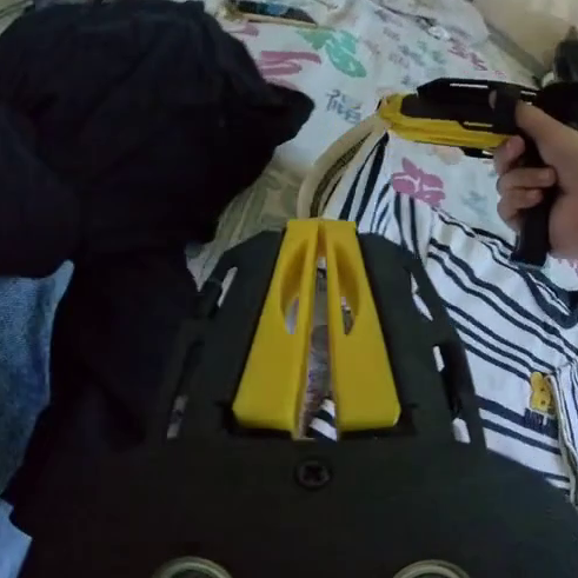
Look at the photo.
How far away from the viewer does the surface at (248, 271) sit?
1) 16 cm
2) 10 cm
2
Estimate the real-world distance between the surface at (248, 271) and the surface at (40, 321).
1) 12 cm
2) 6 cm
1
Farther one, the surface at (432, 59) or the surface at (84, 146)?
1) the surface at (432, 59)
2) the surface at (84, 146)
1
Using depth, how far is the surface at (113, 213) from the surface at (84, 146)?
1) 5 cm
2) 25 cm
3) 12 cm
1
For the log: distance between the surface at (432, 59) and the surface at (471, 320)?
1) 214 cm
2) 121 cm
3) 68 cm
4) 38 cm
3
